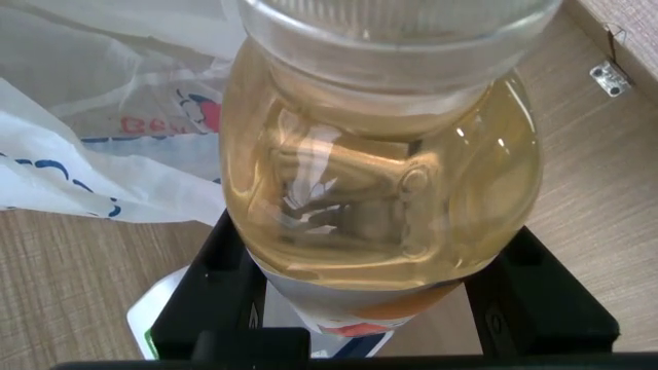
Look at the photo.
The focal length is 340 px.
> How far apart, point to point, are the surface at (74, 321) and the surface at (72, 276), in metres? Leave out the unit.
0.023
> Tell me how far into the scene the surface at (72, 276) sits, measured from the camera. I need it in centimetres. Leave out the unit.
17.7
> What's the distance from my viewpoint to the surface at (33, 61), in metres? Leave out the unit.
0.208
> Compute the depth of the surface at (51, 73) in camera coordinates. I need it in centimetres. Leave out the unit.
21.4
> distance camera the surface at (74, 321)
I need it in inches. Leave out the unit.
6.6
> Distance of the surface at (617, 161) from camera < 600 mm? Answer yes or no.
Yes
